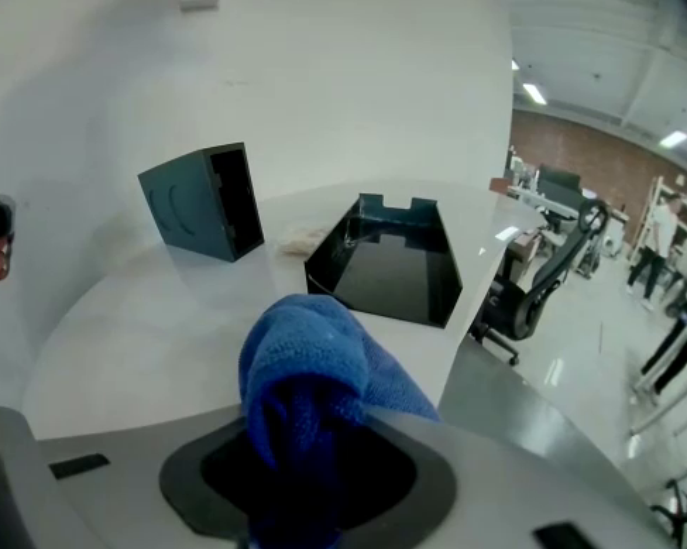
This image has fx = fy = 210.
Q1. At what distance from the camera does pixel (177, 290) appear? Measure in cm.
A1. 22.5 centimeters

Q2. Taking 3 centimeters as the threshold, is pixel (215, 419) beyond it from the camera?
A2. yes

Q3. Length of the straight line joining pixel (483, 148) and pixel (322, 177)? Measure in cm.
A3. 115.8 centimeters

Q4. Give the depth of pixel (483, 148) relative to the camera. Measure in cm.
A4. 114.4 centimeters

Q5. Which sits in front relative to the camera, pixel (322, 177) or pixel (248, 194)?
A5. pixel (248, 194)

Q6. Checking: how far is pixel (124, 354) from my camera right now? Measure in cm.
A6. 13.7 centimeters

